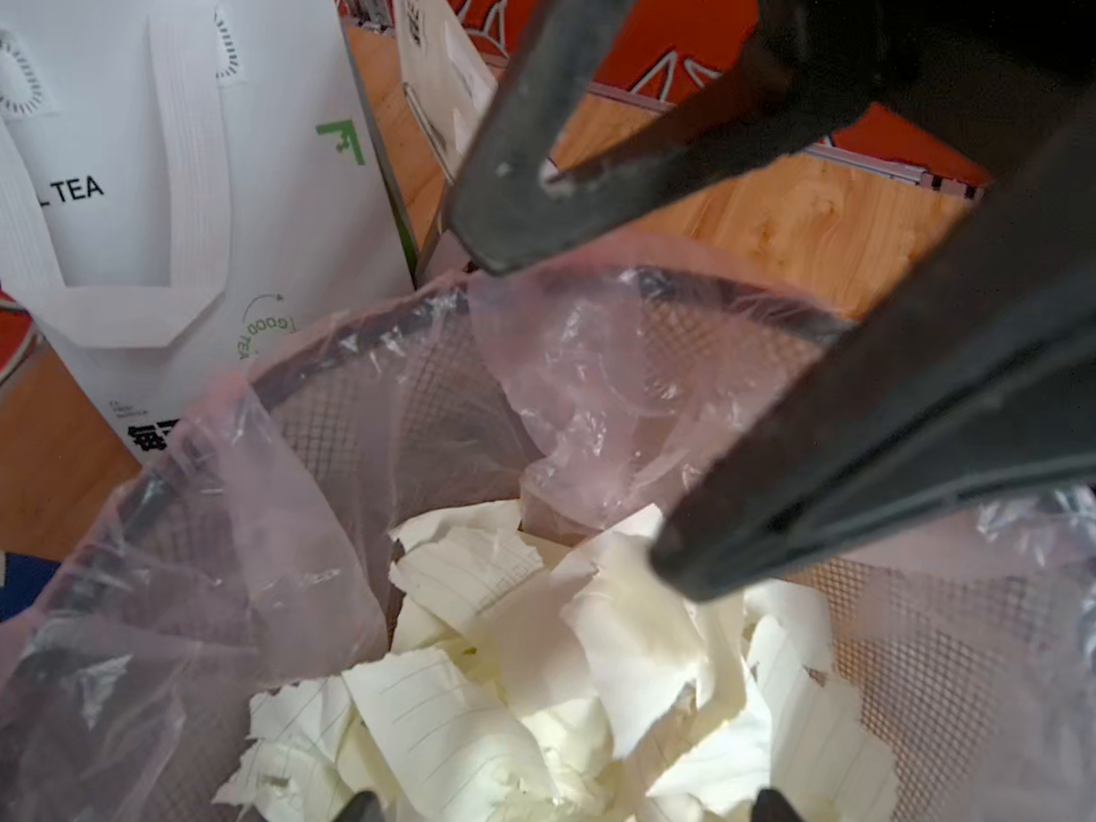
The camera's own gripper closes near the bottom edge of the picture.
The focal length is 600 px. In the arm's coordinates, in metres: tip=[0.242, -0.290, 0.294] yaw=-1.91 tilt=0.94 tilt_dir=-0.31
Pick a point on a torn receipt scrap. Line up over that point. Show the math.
Torn receipt scrap: pixel (577, 715)
Spot straight below the gripper: (584, 814)
Offset right in the picture ≈ -0.001 m
Offset up in the picture ≈ 0.028 m
Picture right, in the arm's axes = (cos(yaw), sin(yaw)) = (cos(-1.91), sin(-1.91)) = (-0.333, -0.943)
Picture up, in the arm's axes = (-sin(yaw), cos(yaw)) = (0.943, -0.333)
Move = offset right · picture right + offset up · picture up = -0.001 · (-0.333, -0.943) + 0.028 · (0.943, -0.333) = (0.027, -0.008) m
New position = tip + move = (0.242, -0.290) + (0.027, -0.008) = (0.269, -0.298) m
Length of the move = √(0.027² + (-0.008)²) = 0.028 m
Lined up before moving (within 0.02 m)? 0.028 ≥ 0.02, so no
